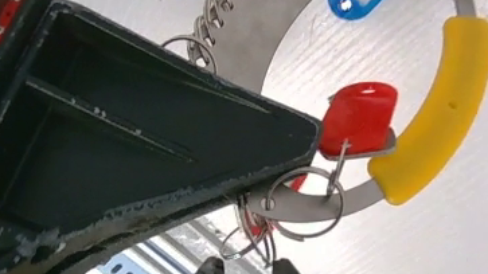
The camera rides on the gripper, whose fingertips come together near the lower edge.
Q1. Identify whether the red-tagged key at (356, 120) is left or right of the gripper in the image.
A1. Right

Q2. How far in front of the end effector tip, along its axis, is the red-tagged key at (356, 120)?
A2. Roughly 1.2 inches

